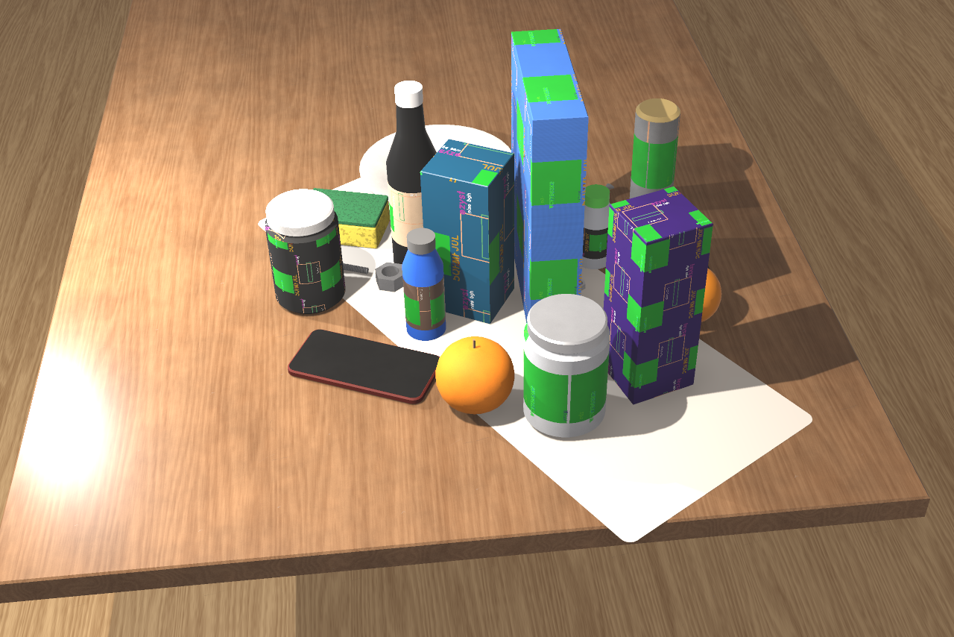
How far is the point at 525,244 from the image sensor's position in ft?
4.417

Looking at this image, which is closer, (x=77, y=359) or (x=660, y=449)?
(x=660, y=449)

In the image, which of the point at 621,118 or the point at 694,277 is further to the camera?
the point at 621,118

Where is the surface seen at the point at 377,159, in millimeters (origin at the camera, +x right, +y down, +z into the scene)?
(-130, -207, 1638)

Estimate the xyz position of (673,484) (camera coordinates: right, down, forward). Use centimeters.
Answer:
(18.9, 15.9, 120.4)

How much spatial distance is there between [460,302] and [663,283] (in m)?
0.276

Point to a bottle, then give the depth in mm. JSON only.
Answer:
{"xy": [595, 227], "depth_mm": 1431}

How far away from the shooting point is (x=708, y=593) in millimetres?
2063

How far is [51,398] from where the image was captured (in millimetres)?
1315

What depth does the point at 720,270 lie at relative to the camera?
1464mm

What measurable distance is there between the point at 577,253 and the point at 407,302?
7.67 inches

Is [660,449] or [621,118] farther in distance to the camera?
[621,118]

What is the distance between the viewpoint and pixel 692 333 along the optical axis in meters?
1.262

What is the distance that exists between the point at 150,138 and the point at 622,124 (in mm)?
649

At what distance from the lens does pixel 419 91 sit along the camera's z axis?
1.336 metres

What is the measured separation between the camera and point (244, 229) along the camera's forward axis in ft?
5.073

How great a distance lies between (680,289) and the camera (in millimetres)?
1215

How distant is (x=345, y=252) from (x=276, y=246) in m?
0.157
